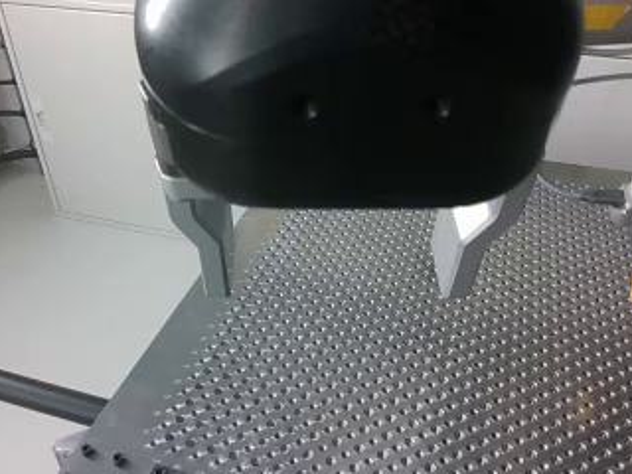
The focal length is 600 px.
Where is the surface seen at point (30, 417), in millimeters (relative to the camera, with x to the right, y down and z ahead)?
(-694, 439, 1425)

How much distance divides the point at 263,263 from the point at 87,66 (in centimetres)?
121.2

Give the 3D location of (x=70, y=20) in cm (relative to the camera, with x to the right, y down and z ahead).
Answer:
(-65.6, -57.7, 160.0)

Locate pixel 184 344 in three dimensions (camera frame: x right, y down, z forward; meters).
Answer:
(-0.135, 0.111, 0.609)

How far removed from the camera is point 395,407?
0.551m

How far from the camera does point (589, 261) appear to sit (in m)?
0.741

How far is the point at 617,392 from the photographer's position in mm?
574

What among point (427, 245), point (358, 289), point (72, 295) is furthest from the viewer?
point (72, 295)

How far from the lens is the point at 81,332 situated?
158.3 cm

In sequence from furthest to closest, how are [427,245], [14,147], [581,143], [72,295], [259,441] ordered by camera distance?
[14,147]
[72,295]
[581,143]
[427,245]
[259,441]

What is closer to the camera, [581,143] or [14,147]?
[581,143]

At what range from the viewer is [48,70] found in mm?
1716

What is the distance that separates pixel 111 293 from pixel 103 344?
0.208 meters

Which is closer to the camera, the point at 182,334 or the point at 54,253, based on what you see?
the point at 182,334

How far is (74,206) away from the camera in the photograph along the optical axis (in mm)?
2000

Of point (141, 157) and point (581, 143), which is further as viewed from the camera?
point (141, 157)

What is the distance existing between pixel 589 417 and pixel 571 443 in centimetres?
3.8

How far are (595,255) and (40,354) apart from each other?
1332mm

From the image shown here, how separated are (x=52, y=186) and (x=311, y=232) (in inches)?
58.83

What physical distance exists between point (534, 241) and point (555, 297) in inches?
4.25

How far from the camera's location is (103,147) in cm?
181.1

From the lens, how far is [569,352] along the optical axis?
24.20 inches

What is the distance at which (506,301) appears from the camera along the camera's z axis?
67.8cm
